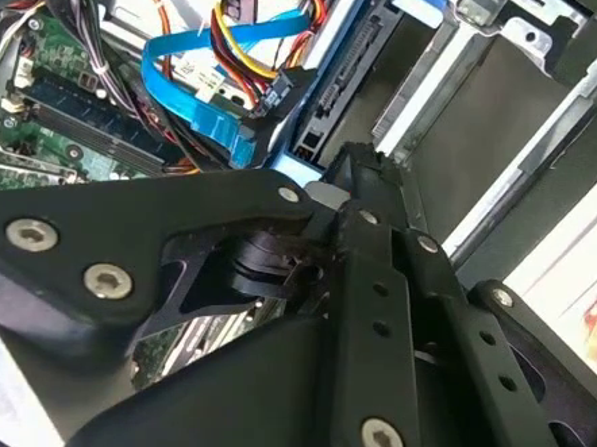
1. What's the distance to the spot at pixel 451,417 from the camera position?
82 mm
2. When you look at this picture and think about how far things are from the camera, which would you say is nearer, the spot at pixel 341,324 or the spot at pixel 551,357?
the spot at pixel 341,324
3. What's the distance from my viewpoint to the spot at pixel 566,439?
99 mm
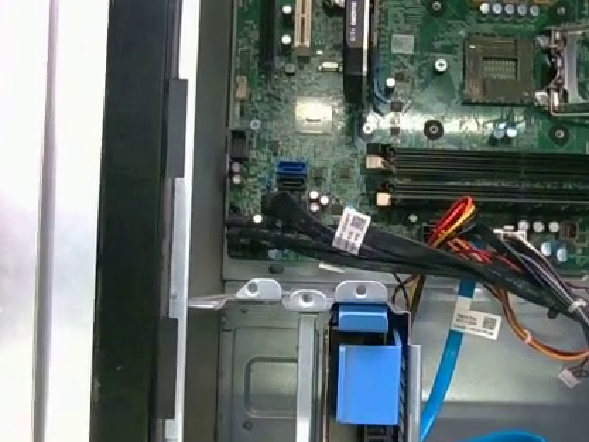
4. What's the distance to the motherboard at 468,43 from the camera position?
334 mm
5. When you look at this picture and think about how far things are from the camera, which would you say is nearer, the spot at pixel 136,36 or the spot at pixel 283,185?
the spot at pixel 136,36
6. What's the distance from my viewpoint to the spot at pixel 543,13?
331 mm
